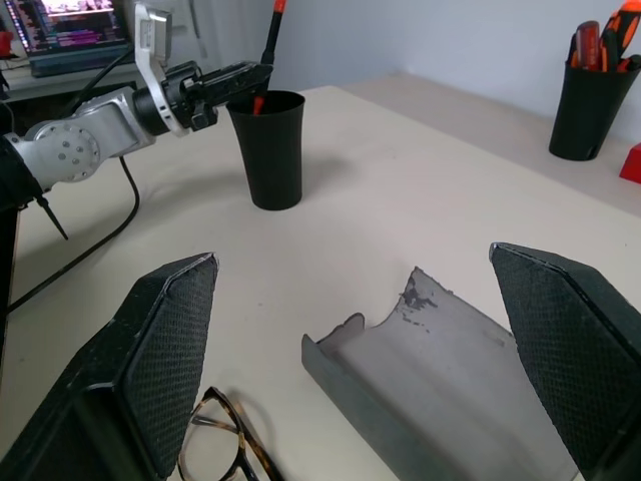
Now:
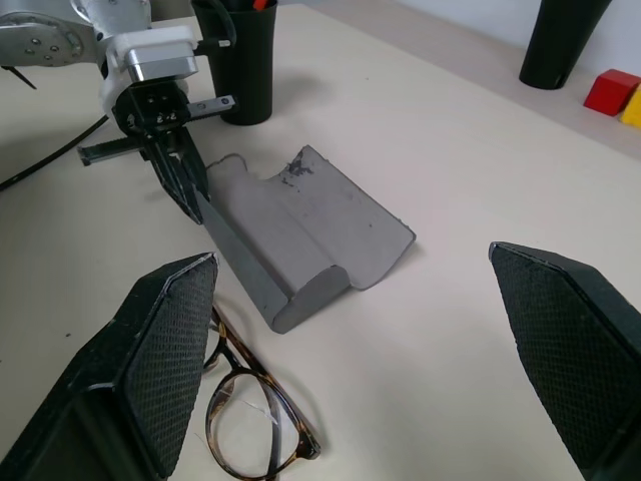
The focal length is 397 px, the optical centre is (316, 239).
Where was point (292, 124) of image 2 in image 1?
[321, 209]
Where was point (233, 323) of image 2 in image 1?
[255, 425]
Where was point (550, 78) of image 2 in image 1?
[581, 150]
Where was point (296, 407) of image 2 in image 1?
out of view
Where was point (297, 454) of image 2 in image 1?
out of view
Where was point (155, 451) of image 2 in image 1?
on the gripper
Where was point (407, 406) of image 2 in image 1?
out of view
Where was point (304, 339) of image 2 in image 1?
[326, 446]
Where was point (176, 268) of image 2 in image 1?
on the gripper
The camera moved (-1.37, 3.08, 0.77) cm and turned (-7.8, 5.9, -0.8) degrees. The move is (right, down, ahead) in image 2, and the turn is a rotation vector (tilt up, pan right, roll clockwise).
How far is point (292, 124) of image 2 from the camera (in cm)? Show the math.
In image 1: (321, 209)
Lens distortion: small
Corrected for the turn = (321, 209) rotated by (7.8, -5.9, 0.8) degrees = (280, 153)
Parallax in y = 153 − 124 = 29 px
Pixels from centre = 153 − 239 = -86 px
Depth = (focal length × move down − pixels from centre × move ahead) ÷ parallax = (397 × 3.08 − (-86) × 0.77) ÷ 29 = (1222.76 − (-66.22)) ÷ 29 = 1288.98 ÷ 29 = 44.4 cm
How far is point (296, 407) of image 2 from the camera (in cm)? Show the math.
In image 1: out of view, so can't triangulate
Estimated depth ≈ 21.6 cm
